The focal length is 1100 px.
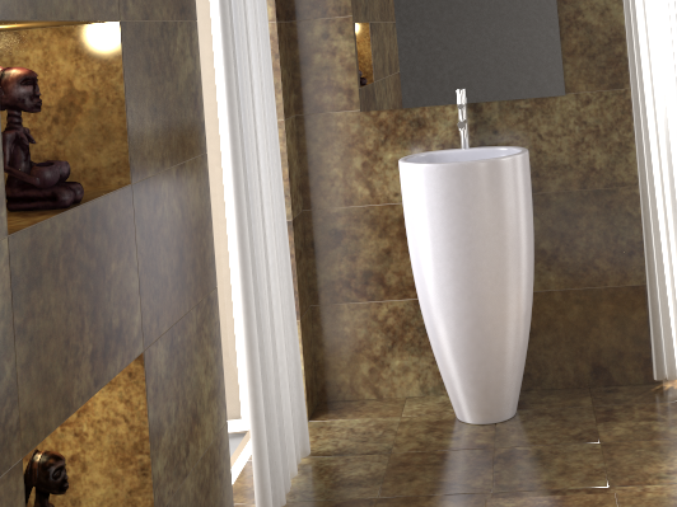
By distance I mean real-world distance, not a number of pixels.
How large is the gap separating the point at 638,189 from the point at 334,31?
1270 mm

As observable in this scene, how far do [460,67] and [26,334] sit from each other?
7.98ft

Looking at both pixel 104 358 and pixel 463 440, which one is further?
pixel 463 440

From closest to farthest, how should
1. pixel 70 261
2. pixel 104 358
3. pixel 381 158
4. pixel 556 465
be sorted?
pixel 70 261
pixel 104 358
pixel 556 465
pixel 381 158

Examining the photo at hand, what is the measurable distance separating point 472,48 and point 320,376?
1353 millimetres

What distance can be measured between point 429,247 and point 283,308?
0.53 m

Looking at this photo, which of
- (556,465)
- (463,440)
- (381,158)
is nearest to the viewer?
(556,465)

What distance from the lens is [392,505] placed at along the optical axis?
344cm

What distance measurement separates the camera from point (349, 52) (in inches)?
162

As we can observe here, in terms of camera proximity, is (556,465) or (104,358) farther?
(556,465)

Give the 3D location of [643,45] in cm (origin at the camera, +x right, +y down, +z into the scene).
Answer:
(111, -74, 392)

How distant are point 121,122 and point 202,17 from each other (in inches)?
62.6

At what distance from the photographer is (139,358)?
253 centimetres

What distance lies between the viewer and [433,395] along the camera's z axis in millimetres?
4319

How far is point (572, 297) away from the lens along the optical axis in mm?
4164

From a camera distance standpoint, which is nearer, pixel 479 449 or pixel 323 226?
pixel 479 449

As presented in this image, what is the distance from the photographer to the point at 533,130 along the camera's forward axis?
4061mm

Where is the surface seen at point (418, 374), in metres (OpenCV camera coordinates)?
(0.30, 0.43, 4.31)

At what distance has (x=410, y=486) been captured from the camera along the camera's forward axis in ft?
11.7

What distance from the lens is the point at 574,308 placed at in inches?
164

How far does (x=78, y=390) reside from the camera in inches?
85.8

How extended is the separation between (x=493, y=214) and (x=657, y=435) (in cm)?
86

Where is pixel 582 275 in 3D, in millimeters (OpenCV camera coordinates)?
(895, 78, 4142)
